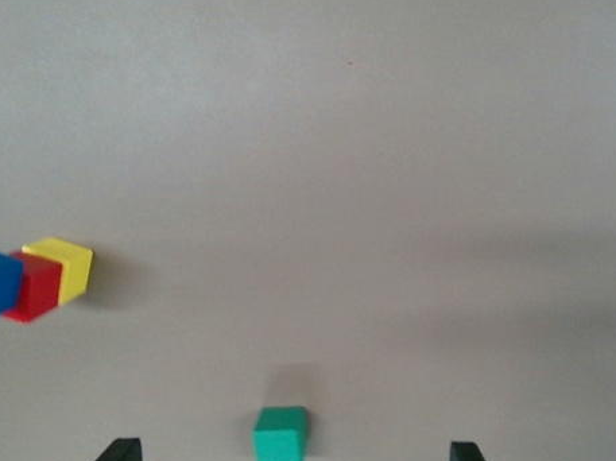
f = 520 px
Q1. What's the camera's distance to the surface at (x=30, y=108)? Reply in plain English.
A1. That's 21.8 in.

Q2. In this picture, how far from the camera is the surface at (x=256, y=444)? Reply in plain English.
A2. 21.6 in, roughly.

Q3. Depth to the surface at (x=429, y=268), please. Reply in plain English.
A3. 21.1 in from the camera.

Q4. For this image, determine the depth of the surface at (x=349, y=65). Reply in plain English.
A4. About 20.0 in from the camera.

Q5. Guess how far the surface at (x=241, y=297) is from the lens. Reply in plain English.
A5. I'd estimate 22.3 in.

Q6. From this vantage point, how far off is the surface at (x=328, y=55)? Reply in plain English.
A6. I'd estimate 20.0 in.

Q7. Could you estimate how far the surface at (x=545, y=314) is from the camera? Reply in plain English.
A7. About 20.9 in from the camera.

